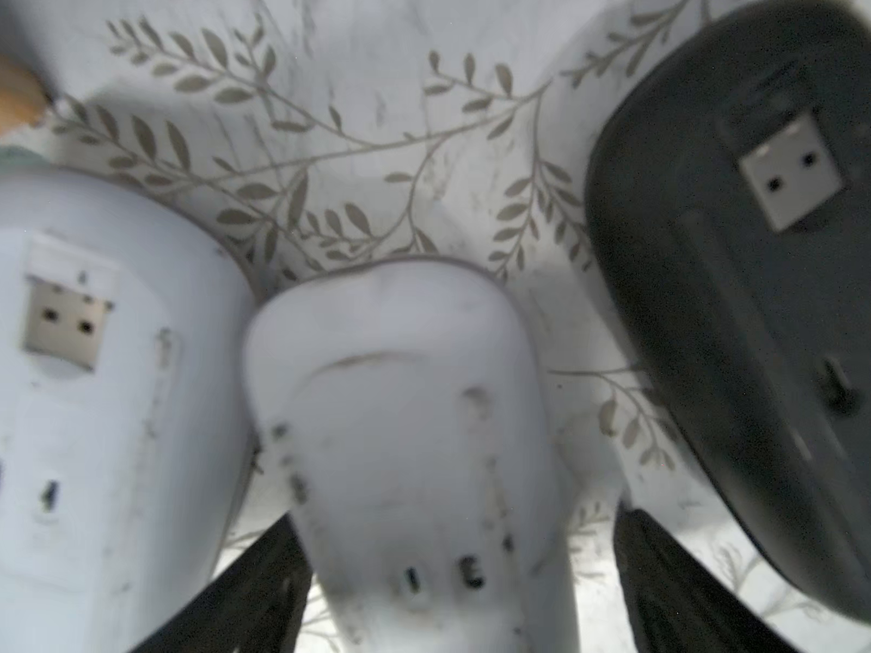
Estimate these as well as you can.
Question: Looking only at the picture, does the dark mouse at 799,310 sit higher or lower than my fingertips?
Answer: Higher

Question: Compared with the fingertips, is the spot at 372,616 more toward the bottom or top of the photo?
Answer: Bottom

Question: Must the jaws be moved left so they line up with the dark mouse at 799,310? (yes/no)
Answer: No

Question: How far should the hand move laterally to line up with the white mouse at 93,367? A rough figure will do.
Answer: Left by 67 millimetres

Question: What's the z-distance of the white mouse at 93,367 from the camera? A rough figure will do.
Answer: About 64 millimetres

